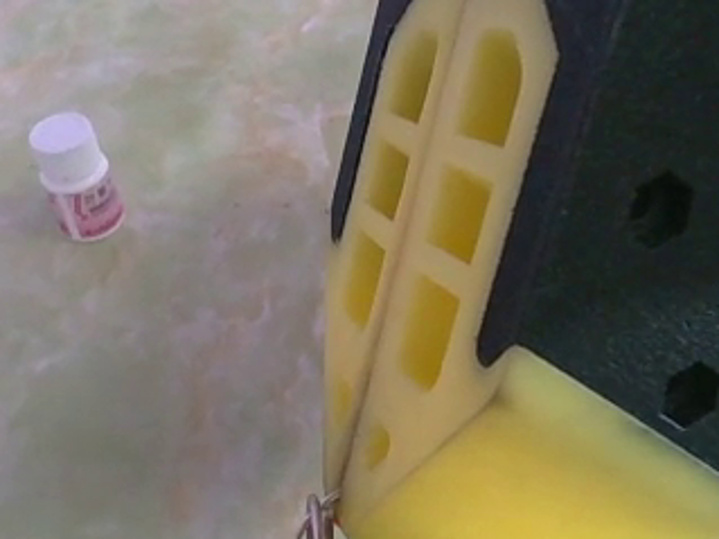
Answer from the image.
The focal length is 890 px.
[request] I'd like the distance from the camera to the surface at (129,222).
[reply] 0.389 m
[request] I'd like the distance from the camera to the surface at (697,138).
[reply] 0.069 m
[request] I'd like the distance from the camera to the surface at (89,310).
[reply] 0.356 m
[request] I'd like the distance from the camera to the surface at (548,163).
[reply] 0.070 m
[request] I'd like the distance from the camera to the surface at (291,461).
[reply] 0.307 m
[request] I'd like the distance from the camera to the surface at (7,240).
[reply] 0.384 m
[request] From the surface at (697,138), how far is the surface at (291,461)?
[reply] 0.255 m
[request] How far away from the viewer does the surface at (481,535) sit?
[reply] 0.090 m
